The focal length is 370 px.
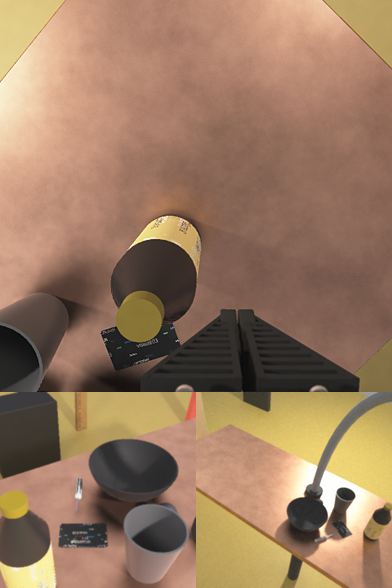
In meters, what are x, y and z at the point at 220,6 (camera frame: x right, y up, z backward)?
(0.026, 0.201, -0.392)

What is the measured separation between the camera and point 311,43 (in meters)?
0.393

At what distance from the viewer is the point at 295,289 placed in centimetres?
43.2

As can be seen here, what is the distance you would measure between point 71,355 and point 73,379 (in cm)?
3.2

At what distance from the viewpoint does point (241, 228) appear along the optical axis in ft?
1.394

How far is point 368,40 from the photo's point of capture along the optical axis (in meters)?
1.271

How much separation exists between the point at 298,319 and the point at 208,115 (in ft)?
0.855

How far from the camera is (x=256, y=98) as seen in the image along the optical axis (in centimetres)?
40.4

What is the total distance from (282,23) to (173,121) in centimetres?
15.6

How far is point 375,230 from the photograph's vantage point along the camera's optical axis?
41.8 cm

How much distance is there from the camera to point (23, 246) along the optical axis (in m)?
0.441

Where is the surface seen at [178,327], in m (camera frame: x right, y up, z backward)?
(-0.021, -0.157, -0.446)

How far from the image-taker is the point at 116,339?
0.451 metres

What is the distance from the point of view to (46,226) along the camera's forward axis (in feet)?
1.430

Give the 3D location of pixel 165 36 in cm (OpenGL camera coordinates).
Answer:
(-3.3, 17.2, -39.9)

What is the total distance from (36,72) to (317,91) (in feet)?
1.008
